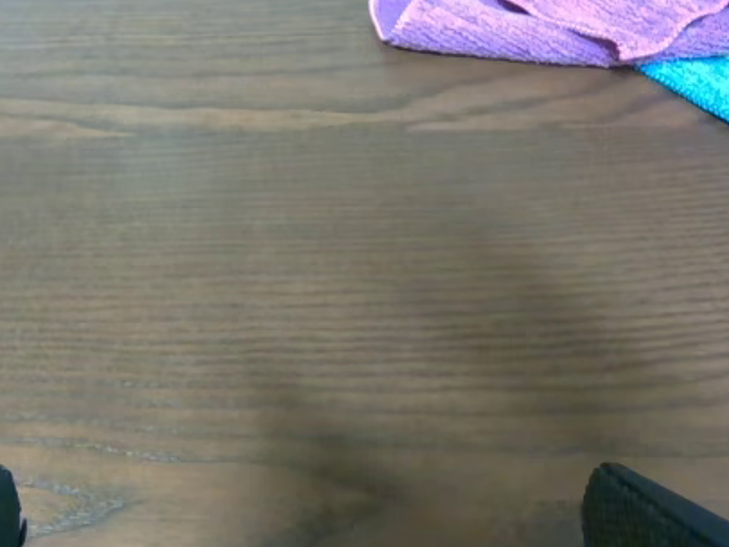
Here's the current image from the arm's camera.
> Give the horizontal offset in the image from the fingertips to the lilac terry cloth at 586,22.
14.8 cm right
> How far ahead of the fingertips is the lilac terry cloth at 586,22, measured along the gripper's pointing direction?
25.4 cm
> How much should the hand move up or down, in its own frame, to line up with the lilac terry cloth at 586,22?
7.7 cm up
